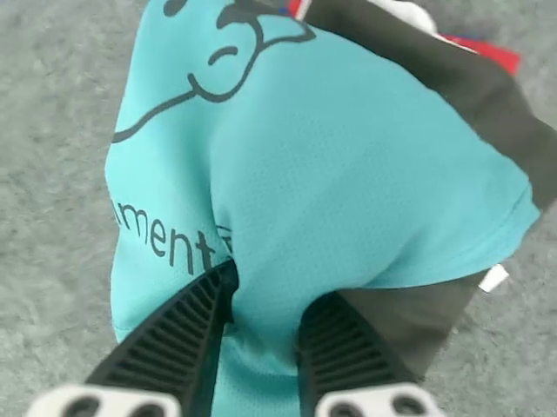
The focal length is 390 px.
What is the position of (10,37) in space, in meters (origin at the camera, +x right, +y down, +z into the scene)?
(-0.185, -0.115, 0.260)

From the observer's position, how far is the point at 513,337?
27.4 cm

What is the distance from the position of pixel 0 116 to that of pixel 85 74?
65 mm

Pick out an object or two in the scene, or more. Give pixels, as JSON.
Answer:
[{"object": "teal shirt", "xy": [349, 174]}]

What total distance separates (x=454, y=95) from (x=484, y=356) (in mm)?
187

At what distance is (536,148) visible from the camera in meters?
0.184

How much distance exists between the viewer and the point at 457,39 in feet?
0.858

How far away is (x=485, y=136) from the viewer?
189mm

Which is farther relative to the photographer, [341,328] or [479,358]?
[479,358]

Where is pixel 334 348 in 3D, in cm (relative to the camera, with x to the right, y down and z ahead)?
(1.1, 3.3, 9.3)

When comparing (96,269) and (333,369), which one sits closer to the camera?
(333,369)

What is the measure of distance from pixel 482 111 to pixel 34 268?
291 millimetres

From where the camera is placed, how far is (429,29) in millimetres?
197

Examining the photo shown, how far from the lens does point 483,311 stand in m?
0.274

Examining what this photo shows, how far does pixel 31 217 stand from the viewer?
26.6cm

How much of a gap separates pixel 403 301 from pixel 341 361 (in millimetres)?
116

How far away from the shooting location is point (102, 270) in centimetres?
26.9
